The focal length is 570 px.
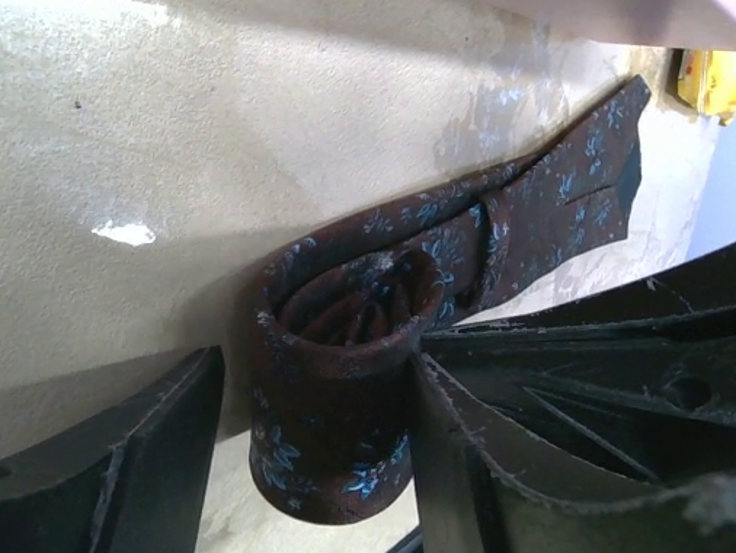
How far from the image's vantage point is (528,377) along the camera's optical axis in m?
0.157

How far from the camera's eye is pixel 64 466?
7.3cm

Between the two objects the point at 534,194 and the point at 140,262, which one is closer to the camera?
the point at 140,262

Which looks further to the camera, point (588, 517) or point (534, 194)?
point (534, 194)

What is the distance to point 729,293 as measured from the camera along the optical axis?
140 mm

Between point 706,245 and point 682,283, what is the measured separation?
667mm

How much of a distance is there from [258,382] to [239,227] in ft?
0.131

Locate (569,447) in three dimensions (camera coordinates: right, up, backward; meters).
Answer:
(0.059, -0.050, -0.169)

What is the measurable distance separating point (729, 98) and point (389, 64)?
0.446 m

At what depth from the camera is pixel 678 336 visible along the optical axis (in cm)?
14.5

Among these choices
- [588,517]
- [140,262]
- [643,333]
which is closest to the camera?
[588,517]

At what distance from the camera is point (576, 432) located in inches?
6.43

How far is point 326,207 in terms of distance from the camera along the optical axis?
0.171m

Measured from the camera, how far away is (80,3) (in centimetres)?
10.2

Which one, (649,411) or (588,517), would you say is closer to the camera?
(588,517)

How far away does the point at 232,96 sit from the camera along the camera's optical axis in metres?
0.134

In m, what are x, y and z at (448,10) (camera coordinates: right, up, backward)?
(0.028, 0.091, -0.194)

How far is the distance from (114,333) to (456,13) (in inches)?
6.10

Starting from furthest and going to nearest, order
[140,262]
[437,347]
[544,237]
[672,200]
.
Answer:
[672,200]
[544,237]
[437,347]
[140,262]

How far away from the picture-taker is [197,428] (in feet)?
0.367

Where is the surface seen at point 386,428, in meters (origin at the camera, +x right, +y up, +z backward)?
(0.004, -0.038, -0.143)

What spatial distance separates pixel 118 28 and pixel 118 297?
0.057 meters

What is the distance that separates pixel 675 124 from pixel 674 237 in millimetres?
167
